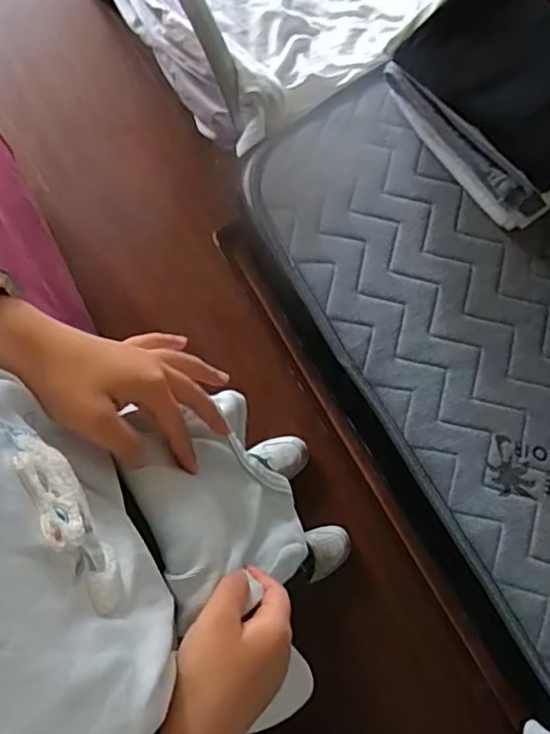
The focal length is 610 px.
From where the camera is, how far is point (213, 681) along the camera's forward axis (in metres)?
0.309

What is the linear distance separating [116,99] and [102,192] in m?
0.244

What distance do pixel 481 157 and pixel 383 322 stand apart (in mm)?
224

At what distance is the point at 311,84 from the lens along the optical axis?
0.906 meters

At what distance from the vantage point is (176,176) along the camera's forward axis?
148.4 cm

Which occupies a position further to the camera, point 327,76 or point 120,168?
point 120,168

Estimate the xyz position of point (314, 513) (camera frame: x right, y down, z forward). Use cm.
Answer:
(9.0, 33.5, 136.3)

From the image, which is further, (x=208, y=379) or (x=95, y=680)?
(x=208, y=379)

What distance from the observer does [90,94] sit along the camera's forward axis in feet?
5.326

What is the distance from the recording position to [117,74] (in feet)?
5.153

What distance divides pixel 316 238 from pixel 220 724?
63.5 centimetres

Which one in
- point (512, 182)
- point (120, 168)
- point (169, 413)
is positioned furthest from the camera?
point (120, 168)

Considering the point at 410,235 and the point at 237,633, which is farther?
the point at 410,235

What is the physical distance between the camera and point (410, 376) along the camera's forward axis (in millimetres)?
781

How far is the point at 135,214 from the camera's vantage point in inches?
59.39

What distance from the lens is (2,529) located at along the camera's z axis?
0.208m

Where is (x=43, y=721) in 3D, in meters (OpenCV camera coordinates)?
(-0.072, 0.111, 0.182)

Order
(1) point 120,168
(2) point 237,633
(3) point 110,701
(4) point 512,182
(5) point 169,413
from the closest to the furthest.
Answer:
(3) point 110,701 < (2) point 237,633 < (5) point 169,413 < (4) point 512,182 < (1) point 120,168

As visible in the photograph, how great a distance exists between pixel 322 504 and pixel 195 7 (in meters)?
0.976

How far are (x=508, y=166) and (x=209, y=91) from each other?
0.445 m

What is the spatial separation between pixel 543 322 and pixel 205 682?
653 millimetres

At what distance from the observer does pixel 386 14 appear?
3.098ft

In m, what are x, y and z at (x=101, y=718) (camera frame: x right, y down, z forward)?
(-0.061, 0.124, 0.206)
